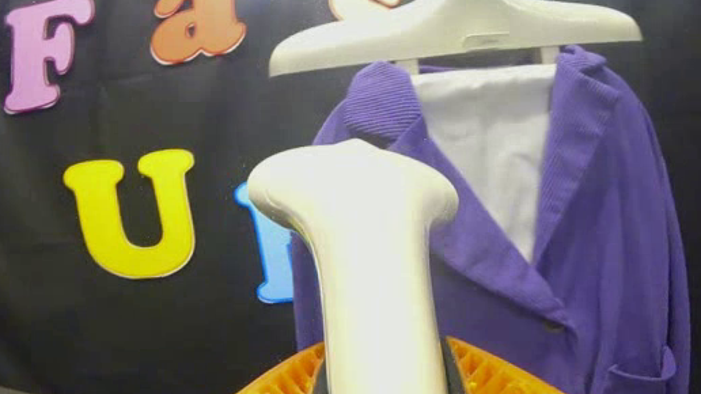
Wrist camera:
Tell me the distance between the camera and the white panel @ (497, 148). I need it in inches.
14.4 inches
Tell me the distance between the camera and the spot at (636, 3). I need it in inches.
30.1 inches
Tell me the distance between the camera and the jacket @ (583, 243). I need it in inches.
13.9 inches
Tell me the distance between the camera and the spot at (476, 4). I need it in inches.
14.6 inches
